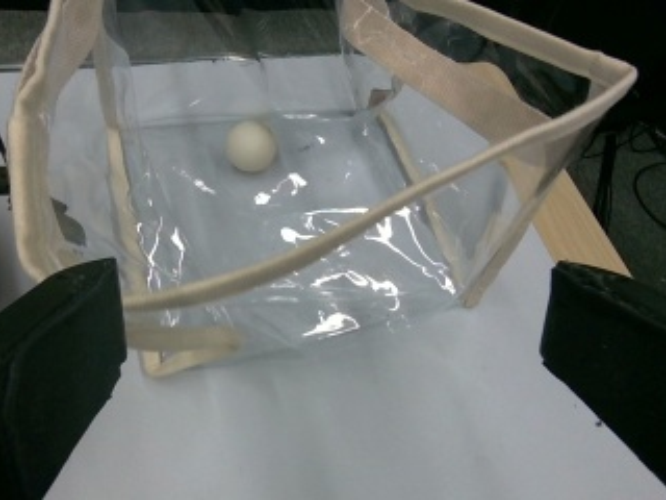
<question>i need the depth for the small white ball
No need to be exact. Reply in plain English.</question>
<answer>The depth is 15 in.</answer>
